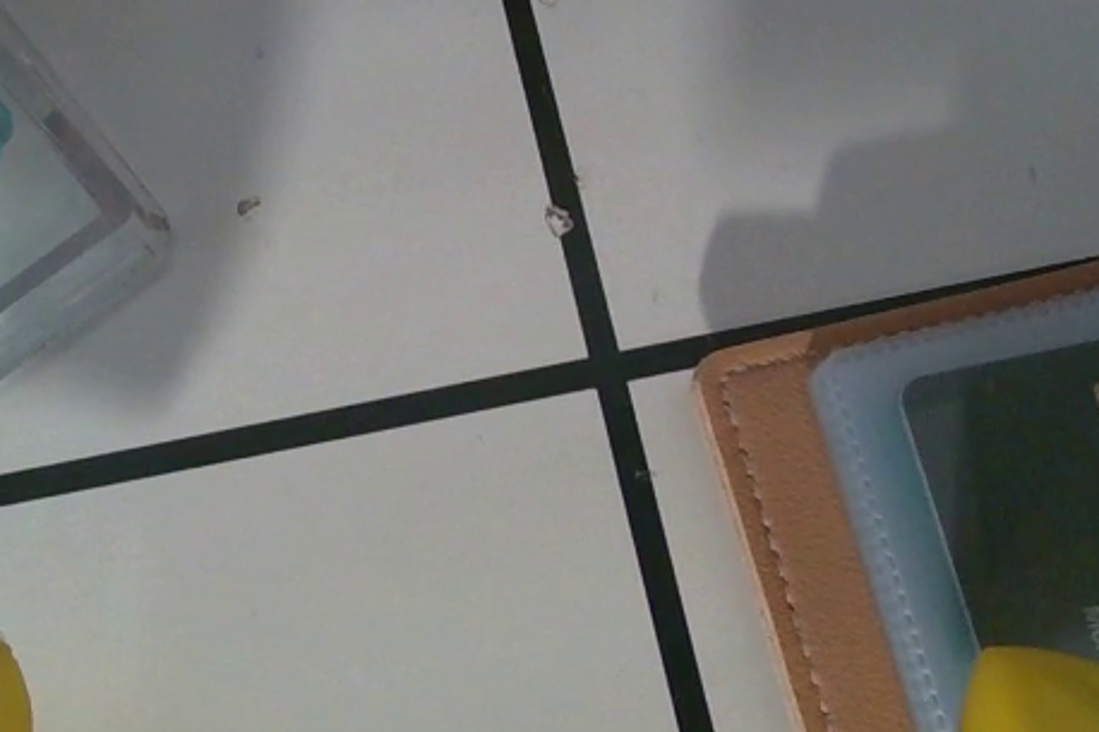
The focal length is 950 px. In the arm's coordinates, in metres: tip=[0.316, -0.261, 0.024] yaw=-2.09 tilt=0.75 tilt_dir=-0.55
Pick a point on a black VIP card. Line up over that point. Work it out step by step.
Black VIP card: pixel (1088, 469)
Spot straight below the gripper: (486, 685)
Error right in the image ≈ 0.067 m
Error up in the image ≈ 0.023 m
Image right, in the arm's axes = (cos(yaw), sin(yaw)) = (cos(-2.09), sin(-2.09)) = (-0.496, -0.868)
Image up, in the arm's axes = (-sin(yaw), cos(yaw)) = (0.868, -0.496)
Move = error right · image right + error up · image up = 0.067 · (-0.496, -0.868) + 0.023 · (0.868, -0.496) = (-0.013, -0.070) m
New position = tip + move = (0.316, -0.261) + (-0.013, -0.070) = (0.303, -0.331) m
Length of the move = √((-0.013)² + (-0.070)²) = 0.071 m
Lined up before moving (within 0.02 m)? 0.071 ≥ 0.02, so no
